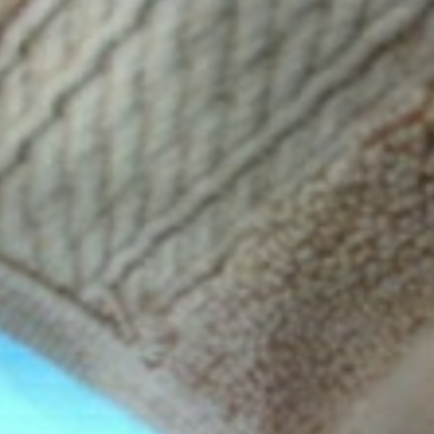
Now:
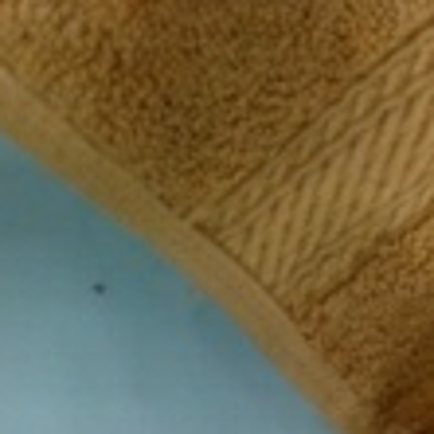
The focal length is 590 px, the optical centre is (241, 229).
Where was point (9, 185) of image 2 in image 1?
out of view
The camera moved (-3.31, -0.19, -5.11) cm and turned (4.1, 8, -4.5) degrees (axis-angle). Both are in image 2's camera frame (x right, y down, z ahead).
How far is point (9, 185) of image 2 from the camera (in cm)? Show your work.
Same point in image 1: out of view, so can't triangulate
Depth by eye ≈ 11.8 cm
